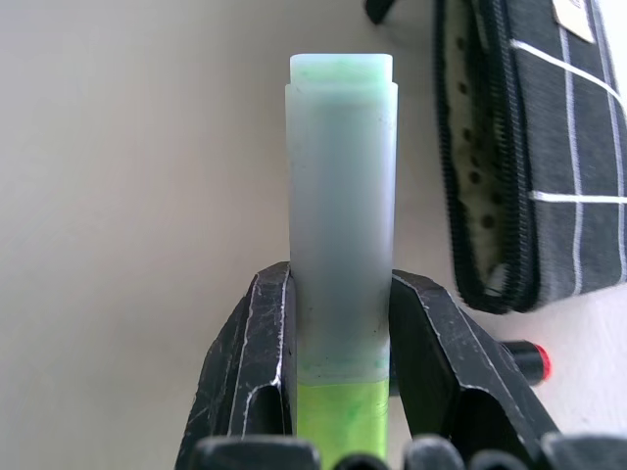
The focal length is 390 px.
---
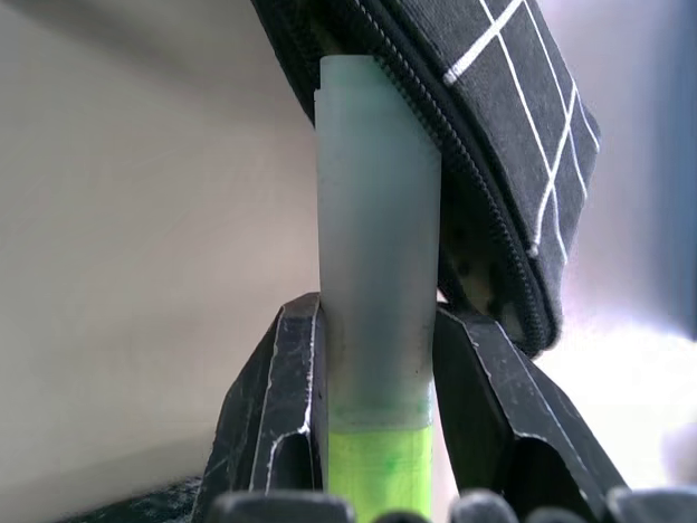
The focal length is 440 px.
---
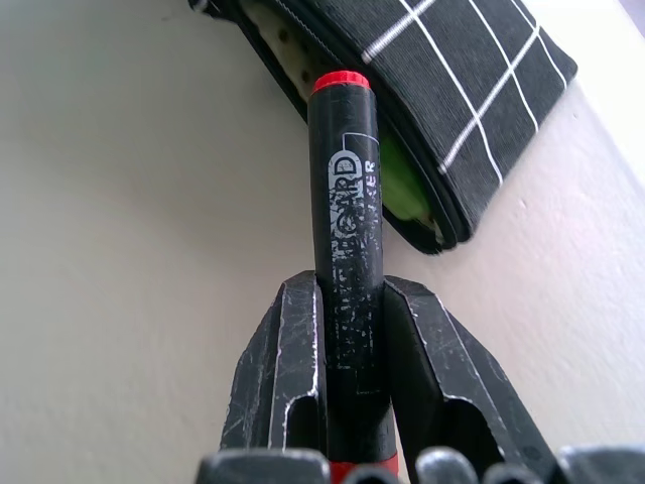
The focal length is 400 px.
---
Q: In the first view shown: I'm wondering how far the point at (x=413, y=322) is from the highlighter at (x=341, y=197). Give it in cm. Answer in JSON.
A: {"value_cm": 2.9}
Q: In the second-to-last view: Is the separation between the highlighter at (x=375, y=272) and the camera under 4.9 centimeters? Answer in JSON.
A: {"value": false}
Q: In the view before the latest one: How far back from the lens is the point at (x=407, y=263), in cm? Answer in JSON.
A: {"value_cm": 8.6}
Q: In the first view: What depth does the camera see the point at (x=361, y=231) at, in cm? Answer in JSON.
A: {"value_cm": 8.3}
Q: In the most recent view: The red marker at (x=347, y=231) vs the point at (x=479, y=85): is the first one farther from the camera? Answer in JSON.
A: {"value": false}
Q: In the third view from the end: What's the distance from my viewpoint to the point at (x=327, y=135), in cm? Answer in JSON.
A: {"value_cm": 8.0}
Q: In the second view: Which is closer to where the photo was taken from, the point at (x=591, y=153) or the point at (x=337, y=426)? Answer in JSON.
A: {"value": "point at (x=337, y=426)"}
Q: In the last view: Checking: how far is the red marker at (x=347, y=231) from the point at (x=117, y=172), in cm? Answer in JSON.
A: {"value_cm": 9.9}
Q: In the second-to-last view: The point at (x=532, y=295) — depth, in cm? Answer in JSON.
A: {"value_cm": 10.0}
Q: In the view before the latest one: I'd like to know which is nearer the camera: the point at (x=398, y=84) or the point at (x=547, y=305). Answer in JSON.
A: {"value": "point at (x=398, y=84)"}
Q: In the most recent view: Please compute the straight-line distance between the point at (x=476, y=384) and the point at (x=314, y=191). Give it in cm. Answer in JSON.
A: {"value_cm": 5.6}
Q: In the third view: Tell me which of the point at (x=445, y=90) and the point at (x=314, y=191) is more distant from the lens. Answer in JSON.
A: {"value": "point at (x=445, y=90)"}
